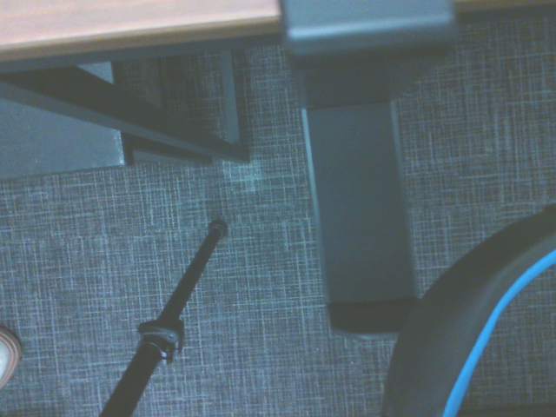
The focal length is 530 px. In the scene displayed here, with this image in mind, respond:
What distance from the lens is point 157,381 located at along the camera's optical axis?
0.934 metres

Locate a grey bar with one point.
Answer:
[357,201]

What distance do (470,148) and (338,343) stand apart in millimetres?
399

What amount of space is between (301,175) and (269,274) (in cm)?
18.1

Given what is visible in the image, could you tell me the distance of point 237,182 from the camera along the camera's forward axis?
0.905m

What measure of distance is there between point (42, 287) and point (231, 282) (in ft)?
1.102

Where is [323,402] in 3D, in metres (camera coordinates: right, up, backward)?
(0.077, -0.346, -0.921)

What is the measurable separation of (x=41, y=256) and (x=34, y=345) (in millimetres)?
159

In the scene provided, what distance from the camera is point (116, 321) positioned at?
931mm

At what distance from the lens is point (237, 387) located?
3.042ft

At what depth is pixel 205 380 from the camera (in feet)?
3.049

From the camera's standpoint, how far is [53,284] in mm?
935

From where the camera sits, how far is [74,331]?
0.937 metres

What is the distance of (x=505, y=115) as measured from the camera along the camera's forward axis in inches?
34.87

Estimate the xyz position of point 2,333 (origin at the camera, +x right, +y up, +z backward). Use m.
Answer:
(-0.486, -0.228, -0.934)
